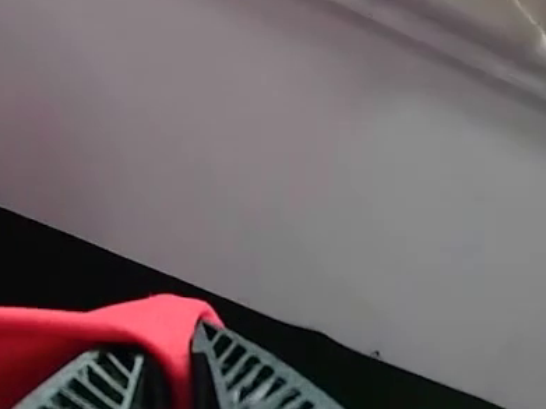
The Euclidean distance from the point at (448,102) to the pale wall at (189,131) measures 6 in.
Looking through the camera, the pale wall at (189,131) is about 16 in away.
The image puts the point at (104,275) at a depth of 18 in.
Measured from the camera, the point at (30,16) is 14 in away.
